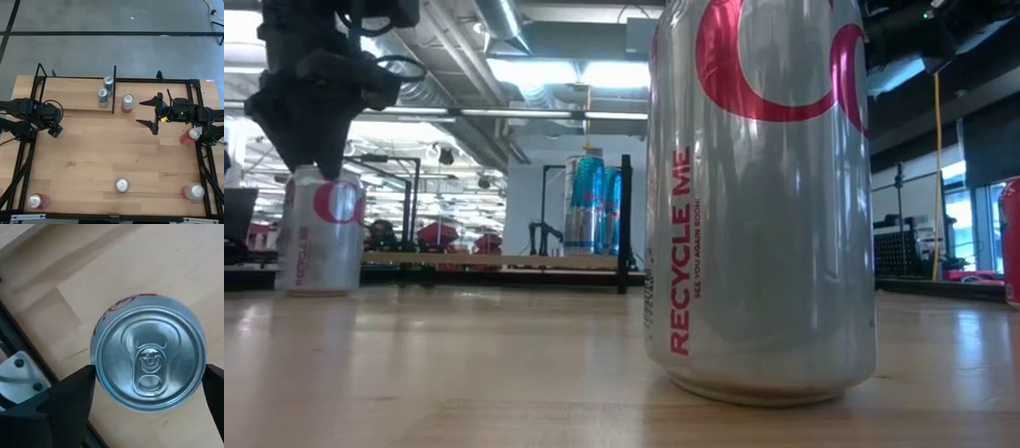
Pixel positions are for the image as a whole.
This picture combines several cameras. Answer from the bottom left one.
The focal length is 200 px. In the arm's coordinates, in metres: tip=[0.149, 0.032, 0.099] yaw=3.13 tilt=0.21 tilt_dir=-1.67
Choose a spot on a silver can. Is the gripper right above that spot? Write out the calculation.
Silver can: pixel (148, 353)
Going straight down, the gripper lands at: (145, 373)
Error right in the picture ~ 0.000 m
Error up in the picture ~ 0.013 m
Picture right, in the arm's axes = (cos(yaw), sin(yaw)) = (cos(3.13), sin(3.13)) = (-1.000, 0.012)
Picture up, in the arm's axes = (-sin(yaw), cos(yaw)) = (-0.012, -1.000)
Move = error right * picture right + error up * picture up = 0.000 * (-1.000, 0.012) + 0.013 * (-0.012, -1.000) = (0.000, -0.013) m
Target = tip + move = (0.149, 0.032) + (0.000, -0.013) = (0.149, 0.019) m
Distance to move = sqrt(0.000**2 + (-0.013)**2) = 0.013 m
Lined up (within 0.02 m)? 0.013 < 0.02, so yes
